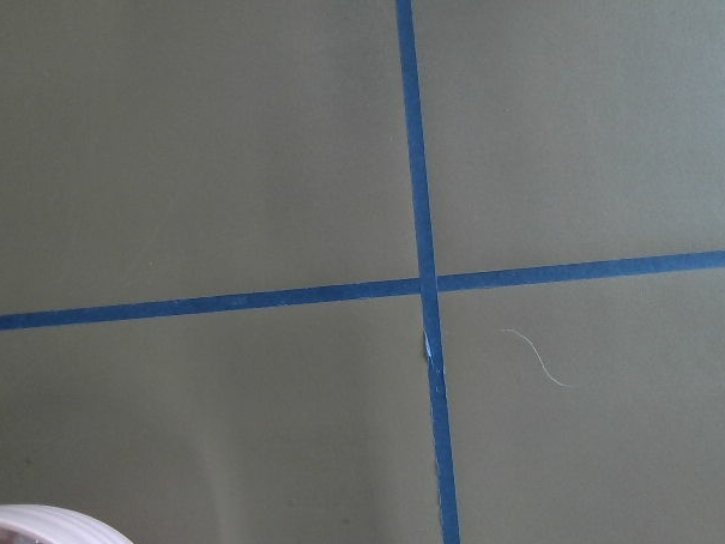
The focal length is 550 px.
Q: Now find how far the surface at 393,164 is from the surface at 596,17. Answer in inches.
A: About 6.2 inches
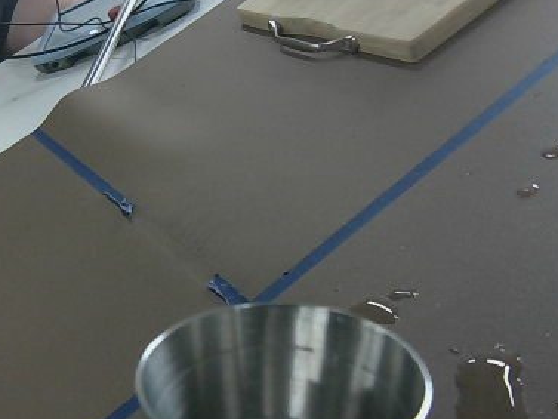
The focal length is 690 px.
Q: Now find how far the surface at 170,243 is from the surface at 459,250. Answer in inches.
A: About 7.1 inches
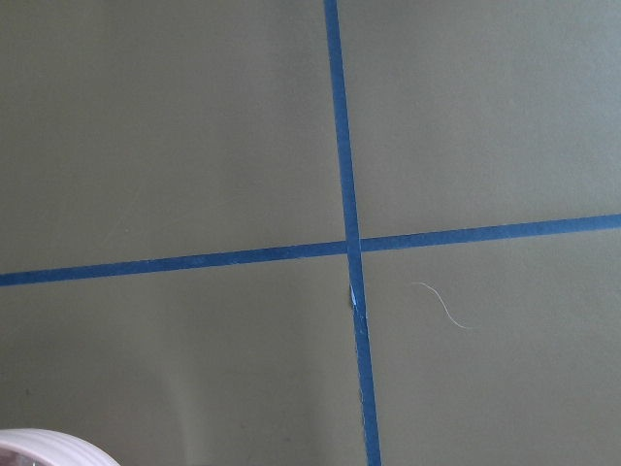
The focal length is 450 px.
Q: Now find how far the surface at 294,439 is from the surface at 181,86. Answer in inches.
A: About 11.3 inches
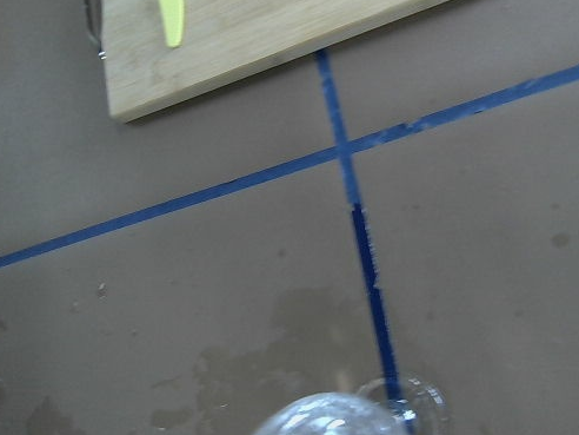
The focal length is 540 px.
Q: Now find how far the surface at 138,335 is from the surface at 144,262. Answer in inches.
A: About 2.4 inches
